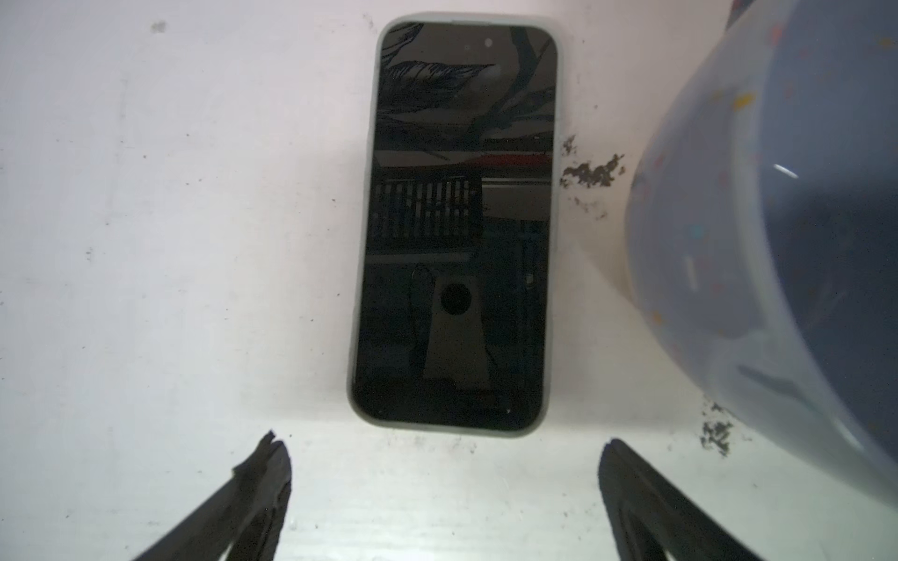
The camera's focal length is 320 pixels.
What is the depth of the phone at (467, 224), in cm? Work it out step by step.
Actual size: about 7.4 cm
Edges: (366, 217), (550, 231)
Apparent size = sqrt((550 - 366)^2 + (231 - 217)^2) = 185 px
Distance = focal length * actual size / apparent size = 320 * 7.4 / 185 = 12.8 cm
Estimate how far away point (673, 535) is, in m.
0.066
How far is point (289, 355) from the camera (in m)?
0.129
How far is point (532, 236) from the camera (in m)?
0.124
